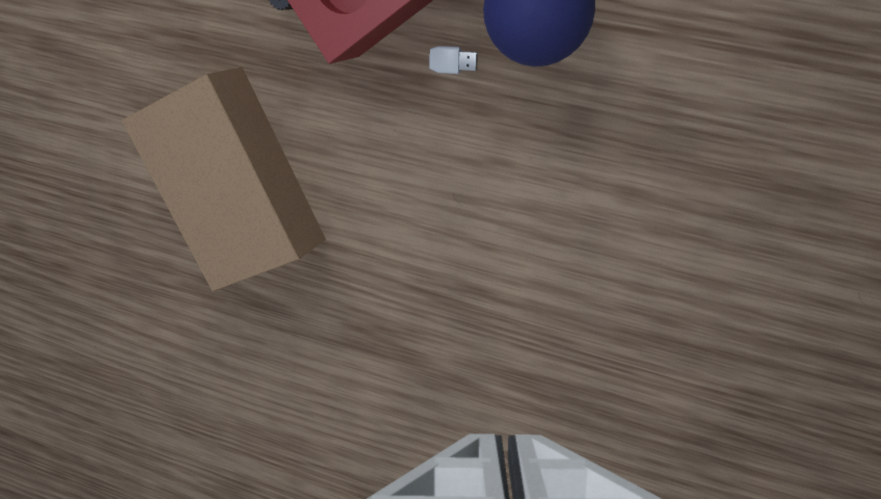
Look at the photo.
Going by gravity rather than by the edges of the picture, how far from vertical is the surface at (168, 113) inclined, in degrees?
90

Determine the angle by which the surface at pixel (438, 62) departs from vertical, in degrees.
87

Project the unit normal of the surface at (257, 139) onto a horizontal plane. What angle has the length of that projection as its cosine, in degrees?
0

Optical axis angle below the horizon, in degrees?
63

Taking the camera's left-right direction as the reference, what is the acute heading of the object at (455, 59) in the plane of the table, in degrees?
1

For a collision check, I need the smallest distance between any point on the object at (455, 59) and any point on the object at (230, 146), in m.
0.14

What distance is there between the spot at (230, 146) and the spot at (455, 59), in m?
0.17

